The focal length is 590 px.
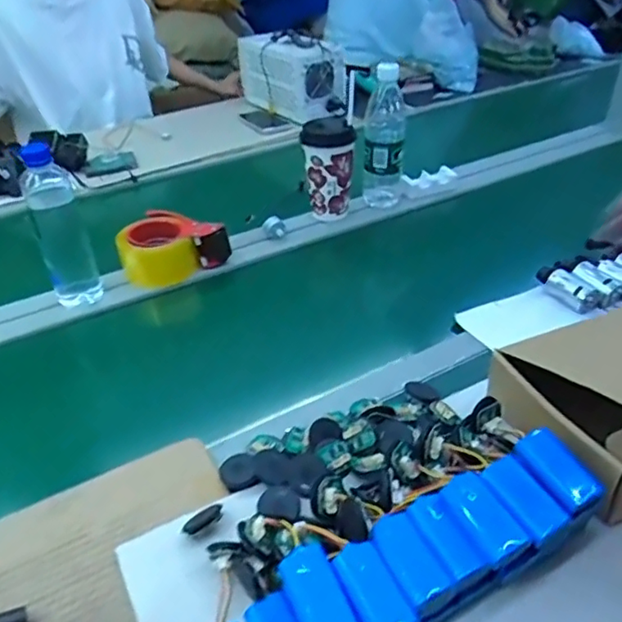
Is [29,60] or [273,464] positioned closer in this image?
[273,464]

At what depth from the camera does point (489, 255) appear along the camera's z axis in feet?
4.652

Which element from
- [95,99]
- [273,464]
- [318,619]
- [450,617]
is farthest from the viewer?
[95,99]

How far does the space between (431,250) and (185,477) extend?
32.10 inches

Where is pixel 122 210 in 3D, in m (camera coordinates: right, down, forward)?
(-0.337, -0.179, 1.049)

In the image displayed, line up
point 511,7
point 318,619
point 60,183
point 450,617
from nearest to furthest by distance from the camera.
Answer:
1. point 318,619
2. point 450,617
3. point 60,183
4. point 511,7

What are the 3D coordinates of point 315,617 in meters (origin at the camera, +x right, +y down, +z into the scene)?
(0.003, 0.210, 0.401)

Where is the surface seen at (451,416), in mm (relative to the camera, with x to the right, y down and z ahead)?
(143, 107, 599)

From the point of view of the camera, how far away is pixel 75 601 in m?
0.468

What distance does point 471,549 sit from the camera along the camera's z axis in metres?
0.435

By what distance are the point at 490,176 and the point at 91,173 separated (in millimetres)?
783

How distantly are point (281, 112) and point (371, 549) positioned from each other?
1168mm

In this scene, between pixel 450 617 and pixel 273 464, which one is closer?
pixel 450 617

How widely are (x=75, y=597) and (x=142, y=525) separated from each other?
8.0cm

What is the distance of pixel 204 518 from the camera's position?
50.3 cm

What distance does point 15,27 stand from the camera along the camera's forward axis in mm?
1389

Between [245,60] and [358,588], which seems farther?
[245,60]

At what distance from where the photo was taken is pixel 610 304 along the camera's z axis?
75.1 cm

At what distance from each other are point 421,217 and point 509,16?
0.986 metres

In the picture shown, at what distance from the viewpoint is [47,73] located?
4.805ft

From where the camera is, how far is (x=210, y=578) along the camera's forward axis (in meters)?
0.465

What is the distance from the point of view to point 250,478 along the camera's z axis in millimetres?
542

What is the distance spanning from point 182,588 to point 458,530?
0.220 m
